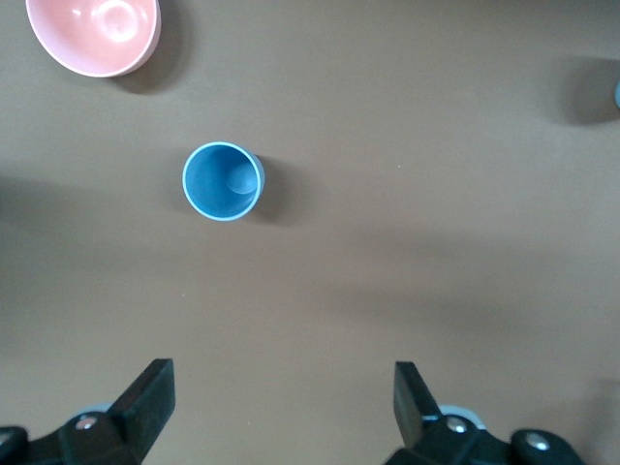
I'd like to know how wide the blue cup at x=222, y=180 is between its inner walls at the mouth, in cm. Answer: 7 cm
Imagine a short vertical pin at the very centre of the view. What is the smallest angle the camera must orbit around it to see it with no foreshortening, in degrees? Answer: 77°
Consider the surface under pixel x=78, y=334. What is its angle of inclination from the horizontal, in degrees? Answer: 0°
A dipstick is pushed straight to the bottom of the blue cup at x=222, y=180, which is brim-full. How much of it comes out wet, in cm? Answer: 10 cm
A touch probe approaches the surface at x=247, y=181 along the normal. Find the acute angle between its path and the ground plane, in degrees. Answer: 82°
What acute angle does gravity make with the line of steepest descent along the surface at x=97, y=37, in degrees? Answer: 74°
